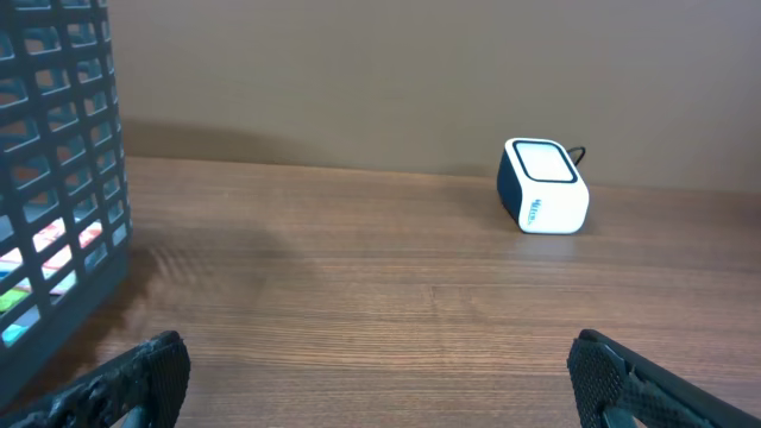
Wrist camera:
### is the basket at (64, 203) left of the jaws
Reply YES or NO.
YES.

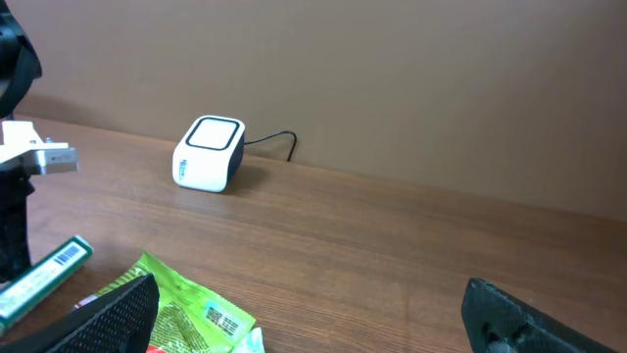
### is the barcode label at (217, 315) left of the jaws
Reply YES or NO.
YES.

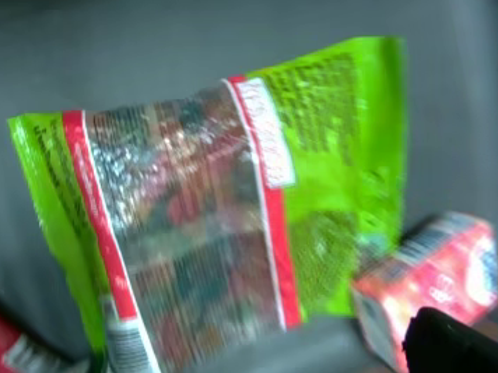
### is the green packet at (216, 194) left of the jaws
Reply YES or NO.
NO.

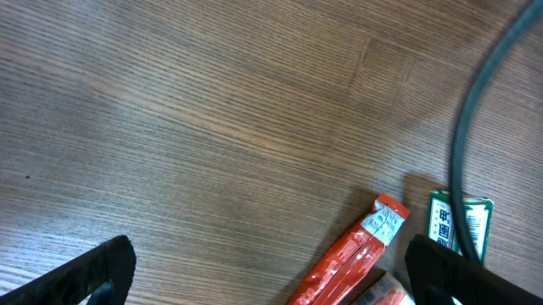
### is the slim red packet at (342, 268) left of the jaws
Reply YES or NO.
NO.

